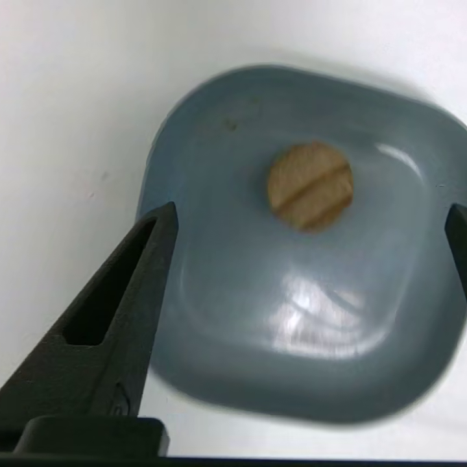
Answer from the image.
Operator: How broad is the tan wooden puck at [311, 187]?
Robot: 3.3 centimeters
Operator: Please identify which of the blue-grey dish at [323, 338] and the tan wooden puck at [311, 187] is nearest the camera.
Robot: the tan wooden puck
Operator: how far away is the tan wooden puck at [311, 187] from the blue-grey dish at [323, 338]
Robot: 7.3 centimeters
